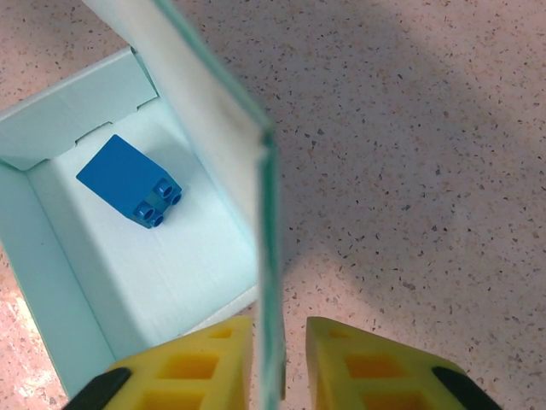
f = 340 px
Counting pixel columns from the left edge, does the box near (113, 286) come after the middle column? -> no
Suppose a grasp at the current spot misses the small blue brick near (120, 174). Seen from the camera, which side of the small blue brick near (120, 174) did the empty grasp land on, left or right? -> right
